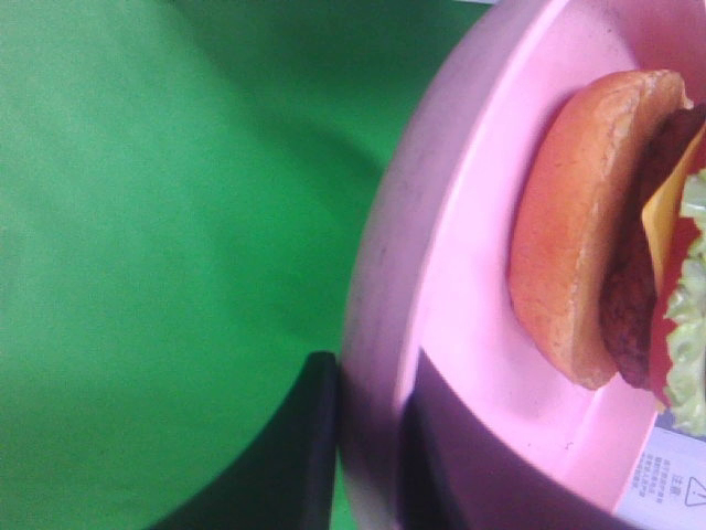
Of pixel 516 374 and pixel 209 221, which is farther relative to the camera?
pixel 209 221

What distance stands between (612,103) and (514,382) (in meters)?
0.08

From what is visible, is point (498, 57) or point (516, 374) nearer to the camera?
point (498, 57)

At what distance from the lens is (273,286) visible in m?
0.27

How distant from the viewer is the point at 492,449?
8.1 centimetres

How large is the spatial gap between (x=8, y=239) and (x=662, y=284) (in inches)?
7.86

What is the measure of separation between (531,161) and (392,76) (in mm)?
173

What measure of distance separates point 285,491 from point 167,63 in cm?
19.5

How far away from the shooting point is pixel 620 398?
0.20m

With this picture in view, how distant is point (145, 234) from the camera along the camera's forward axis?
8.76 inches

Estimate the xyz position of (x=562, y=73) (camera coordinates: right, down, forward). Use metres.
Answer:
(0.056, -0.045, 0.148)

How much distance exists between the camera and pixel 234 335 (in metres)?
0.26

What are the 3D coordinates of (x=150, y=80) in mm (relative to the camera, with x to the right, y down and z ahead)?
(-79, -64, 215)

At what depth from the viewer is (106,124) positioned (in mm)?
206

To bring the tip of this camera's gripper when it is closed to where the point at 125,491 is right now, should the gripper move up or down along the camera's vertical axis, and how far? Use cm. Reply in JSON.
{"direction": "down", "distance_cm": 7.4}

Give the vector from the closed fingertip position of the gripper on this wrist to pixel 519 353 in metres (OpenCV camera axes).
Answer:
(0.050, 0.002, 0.048)

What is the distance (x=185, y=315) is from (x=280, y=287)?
0.169ft

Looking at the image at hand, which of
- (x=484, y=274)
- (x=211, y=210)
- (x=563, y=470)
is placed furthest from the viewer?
(x=211, y=210)

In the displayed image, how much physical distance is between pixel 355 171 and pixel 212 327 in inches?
4.42

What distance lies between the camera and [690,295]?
5.01 inches

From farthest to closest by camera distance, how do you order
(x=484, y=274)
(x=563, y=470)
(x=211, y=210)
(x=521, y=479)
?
(x=211, y=210)
(x=563, y=470)
(x=484, y=274)
(x=521, y=479)

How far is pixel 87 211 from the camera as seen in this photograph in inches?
8.09

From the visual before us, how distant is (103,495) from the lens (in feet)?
0.76

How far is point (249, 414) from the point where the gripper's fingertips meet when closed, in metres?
0.18

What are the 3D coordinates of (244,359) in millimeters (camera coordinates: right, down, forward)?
(-53, 56, 270)

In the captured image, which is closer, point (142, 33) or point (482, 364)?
point (482, 364)

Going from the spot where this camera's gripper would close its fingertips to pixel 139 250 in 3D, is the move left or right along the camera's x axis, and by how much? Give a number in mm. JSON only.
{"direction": "left", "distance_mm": 86}
